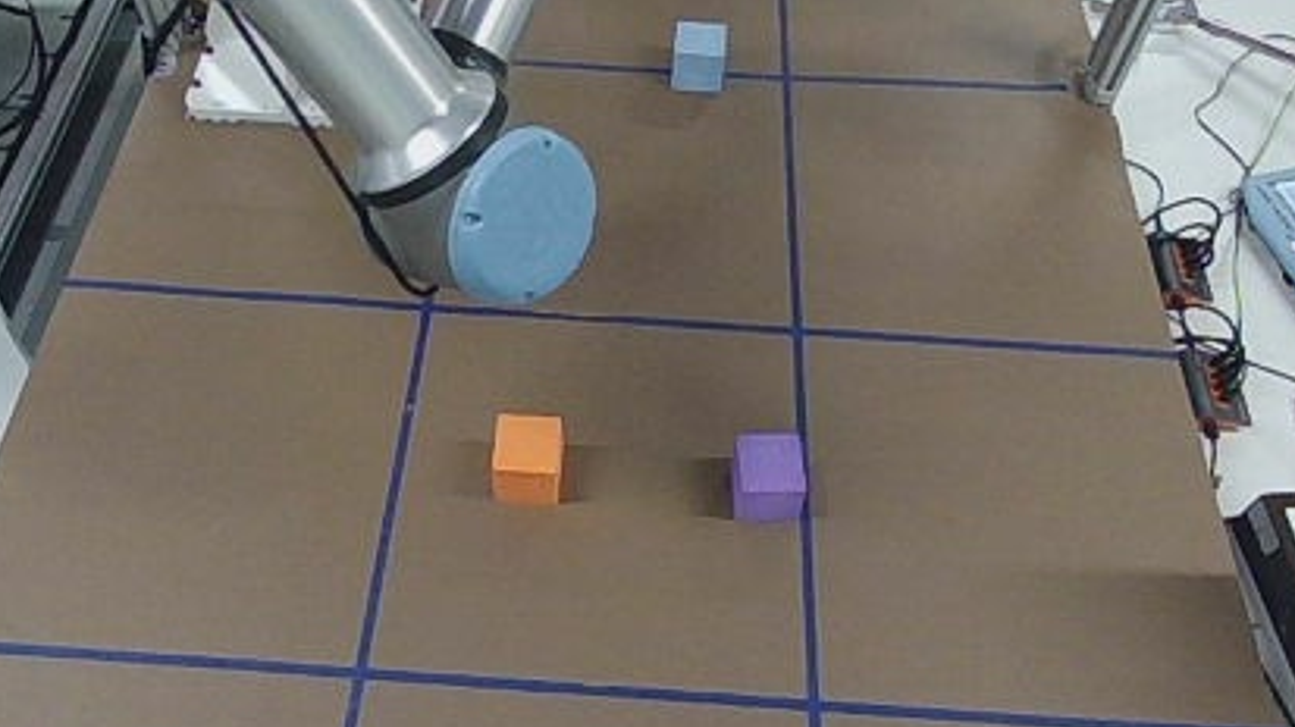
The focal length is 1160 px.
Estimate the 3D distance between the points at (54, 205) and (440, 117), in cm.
198.3
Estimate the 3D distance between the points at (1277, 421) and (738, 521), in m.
0.662
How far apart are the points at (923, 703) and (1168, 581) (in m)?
0.269
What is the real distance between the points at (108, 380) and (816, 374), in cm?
73.2
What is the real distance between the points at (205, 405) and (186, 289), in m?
0.155
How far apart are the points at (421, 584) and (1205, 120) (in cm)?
122.5
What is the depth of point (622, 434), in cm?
115.9
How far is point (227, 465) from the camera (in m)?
1.138
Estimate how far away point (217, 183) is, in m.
1.351
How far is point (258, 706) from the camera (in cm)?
100.2
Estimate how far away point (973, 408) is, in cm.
117.5
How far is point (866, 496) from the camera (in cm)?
111.8
